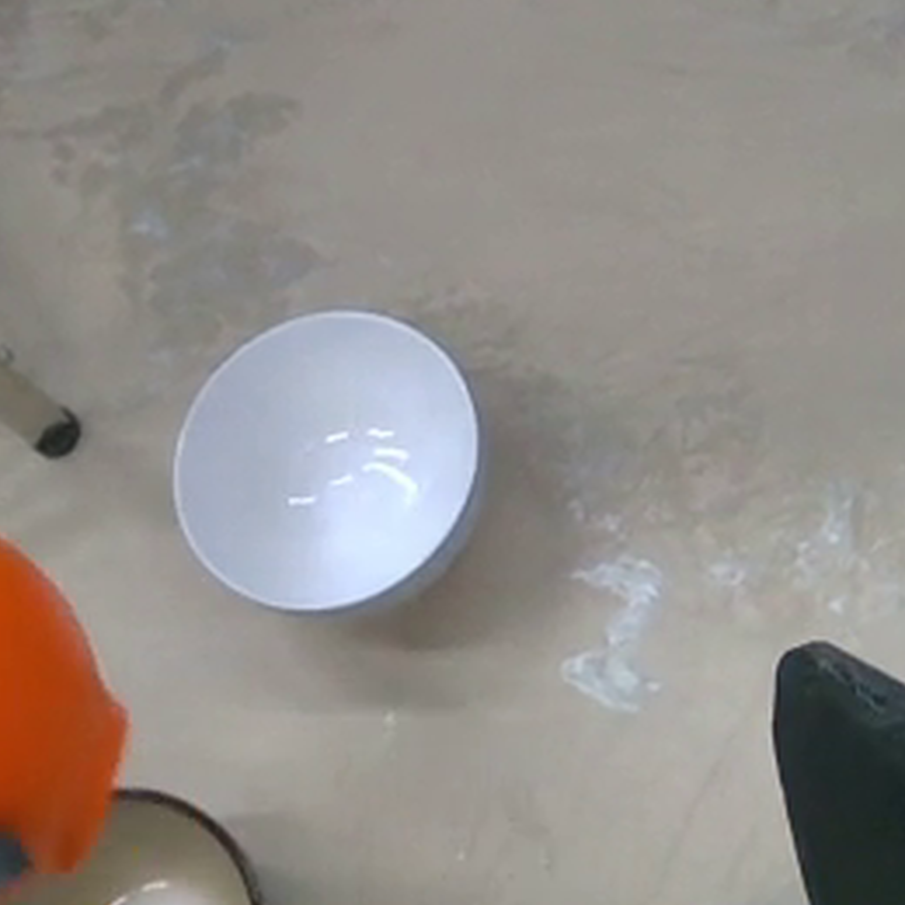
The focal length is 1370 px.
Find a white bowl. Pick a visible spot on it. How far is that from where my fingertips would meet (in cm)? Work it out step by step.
Where the fingertips would meet: pixel (368, 675), depth: about 15.0 cm
White bowl: pixel (328, 450), depth: about 53.5 cm
Forward = object depth - fingertip depth = 53.5 - 15.0 = 38.5 cm
Right of the fingertips: about -1.8 cm
Down from the fingertips: about -4.7 cm
Distance = sqrt(forward^2 + right^2 + down^2) = sqrt(38.5^2 + (-1.8)^2 + (-4.7)^2) = 38.8 cm
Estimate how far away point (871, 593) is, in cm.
49.7
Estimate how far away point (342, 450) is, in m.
0.536
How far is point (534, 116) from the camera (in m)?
0.604
